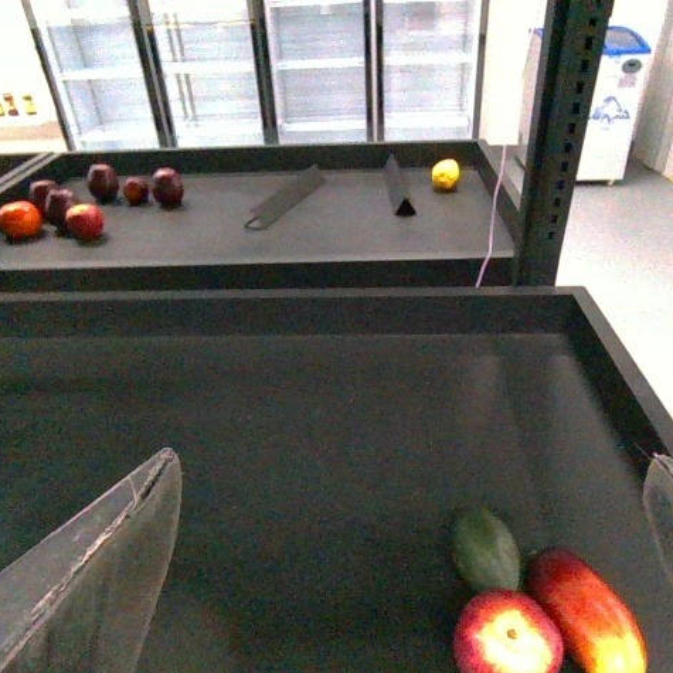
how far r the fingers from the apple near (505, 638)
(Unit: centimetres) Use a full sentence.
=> The apple near (505, 638) sits 38.4cm from the gripper's fingertips.
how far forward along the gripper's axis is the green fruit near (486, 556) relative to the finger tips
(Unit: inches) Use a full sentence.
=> The remaining forward travel before the fingers are even with the green fruit near (486, 556) is 10.3in.
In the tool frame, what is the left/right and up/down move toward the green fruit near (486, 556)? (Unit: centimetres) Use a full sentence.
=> In the gripper's frame, pointing the fingers straight at the green fruit near (486, 556) calls for a shift of 9.8cm right and 33.9cm down.
